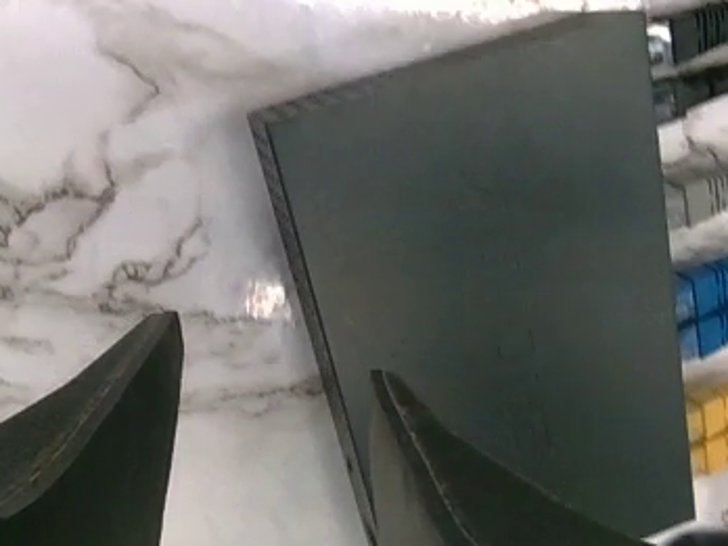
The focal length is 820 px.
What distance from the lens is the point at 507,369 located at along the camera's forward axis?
22.6cm

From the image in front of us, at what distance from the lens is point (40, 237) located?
0.201 m

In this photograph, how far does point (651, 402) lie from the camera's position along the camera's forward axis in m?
0.244

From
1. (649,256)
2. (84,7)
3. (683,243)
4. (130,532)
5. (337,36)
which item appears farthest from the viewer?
(683,243)

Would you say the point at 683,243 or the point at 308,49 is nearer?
the point at 308,49

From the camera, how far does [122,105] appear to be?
0.199 meters

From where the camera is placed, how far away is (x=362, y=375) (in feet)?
0.698

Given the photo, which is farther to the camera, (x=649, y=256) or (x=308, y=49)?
(x=649, y=256)

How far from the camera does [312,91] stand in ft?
0.698

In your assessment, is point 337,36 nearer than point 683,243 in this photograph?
Yes

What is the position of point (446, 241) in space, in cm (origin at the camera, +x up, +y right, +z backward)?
(0.8, 2.1, -20.9)

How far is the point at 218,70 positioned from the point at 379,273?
0.065 m

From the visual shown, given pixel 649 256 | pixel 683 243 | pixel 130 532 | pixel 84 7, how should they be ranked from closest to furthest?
1. pixel 130 532
2. pixel 84 7
3. pixel 649 256
4. pixel 683 243

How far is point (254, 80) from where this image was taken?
0.207 m

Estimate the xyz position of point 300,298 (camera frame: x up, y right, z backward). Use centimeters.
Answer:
(-0.7, -1.7, -21.9)

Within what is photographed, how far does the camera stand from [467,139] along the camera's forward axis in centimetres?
20.4

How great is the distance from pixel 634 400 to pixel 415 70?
0.378ft

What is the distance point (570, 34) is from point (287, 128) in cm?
7.5

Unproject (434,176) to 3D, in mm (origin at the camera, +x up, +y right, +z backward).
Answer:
(24, 17, -204)

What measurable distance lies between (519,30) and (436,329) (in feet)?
0.276

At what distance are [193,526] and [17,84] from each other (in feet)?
0.436

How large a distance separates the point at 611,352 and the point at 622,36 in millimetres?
85

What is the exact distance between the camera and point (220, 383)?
0.228 m
